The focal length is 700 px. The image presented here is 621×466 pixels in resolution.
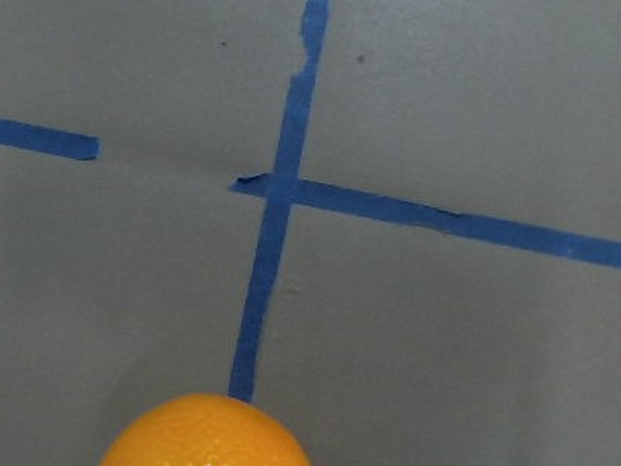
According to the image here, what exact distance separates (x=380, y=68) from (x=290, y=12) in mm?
43

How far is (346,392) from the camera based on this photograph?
0.872ft

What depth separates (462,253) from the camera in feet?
0.898

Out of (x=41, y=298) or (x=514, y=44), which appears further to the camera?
(x=514, y=44)

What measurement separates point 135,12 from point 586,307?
20.8 centimetres

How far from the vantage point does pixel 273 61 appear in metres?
0.272

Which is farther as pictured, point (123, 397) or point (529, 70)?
point (529, 70)

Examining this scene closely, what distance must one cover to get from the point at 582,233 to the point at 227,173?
138 millimetres

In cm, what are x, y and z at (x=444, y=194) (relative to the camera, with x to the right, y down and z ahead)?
(5.1, -1.5, 27.5)

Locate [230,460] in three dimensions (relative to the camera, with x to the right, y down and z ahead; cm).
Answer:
(-2.4, 6.7, 21.1)

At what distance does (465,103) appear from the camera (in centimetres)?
27.8

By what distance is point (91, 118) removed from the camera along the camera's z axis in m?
0.264

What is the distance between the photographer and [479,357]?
27.2 centimetres

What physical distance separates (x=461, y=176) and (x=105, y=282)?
0.466 feet

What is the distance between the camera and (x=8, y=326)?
0.256m

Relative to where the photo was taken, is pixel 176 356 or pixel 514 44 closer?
pixel 176 356

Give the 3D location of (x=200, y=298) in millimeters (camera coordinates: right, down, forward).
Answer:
(-41, 25, 263)

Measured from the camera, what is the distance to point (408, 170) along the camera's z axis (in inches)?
10.78

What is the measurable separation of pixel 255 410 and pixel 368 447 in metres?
0.051

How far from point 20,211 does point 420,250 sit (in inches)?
6.03

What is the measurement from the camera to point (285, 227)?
268 mm
